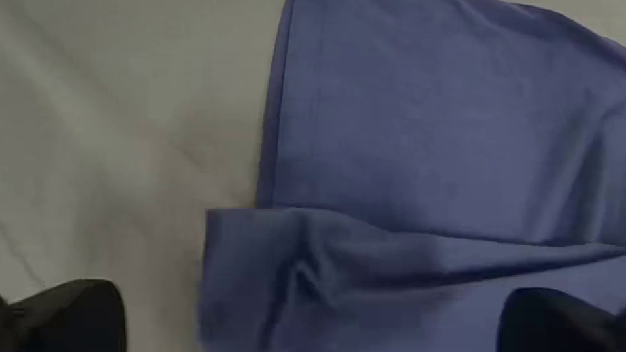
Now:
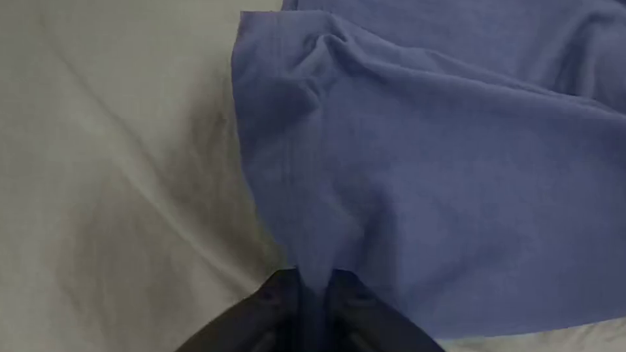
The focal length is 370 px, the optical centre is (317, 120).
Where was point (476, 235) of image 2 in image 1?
out of view
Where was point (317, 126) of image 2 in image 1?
[300, 345]
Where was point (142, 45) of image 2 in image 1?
[98, 234]
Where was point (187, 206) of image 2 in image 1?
out of view
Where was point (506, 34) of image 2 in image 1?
[513, 168]
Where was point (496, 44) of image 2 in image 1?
[502, 187]
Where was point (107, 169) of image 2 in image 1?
out of view
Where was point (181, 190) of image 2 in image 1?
out of view
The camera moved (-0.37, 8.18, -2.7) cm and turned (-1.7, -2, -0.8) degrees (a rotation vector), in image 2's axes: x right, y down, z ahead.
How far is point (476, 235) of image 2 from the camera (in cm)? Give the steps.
In image 1: out of view, so can't triangulate
Depth ≈ 15.1 cm
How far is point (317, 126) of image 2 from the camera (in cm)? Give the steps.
In image 1: (300, 345)
Lens distortion: too large to triangulate
Depth ≈ 15.8 cm
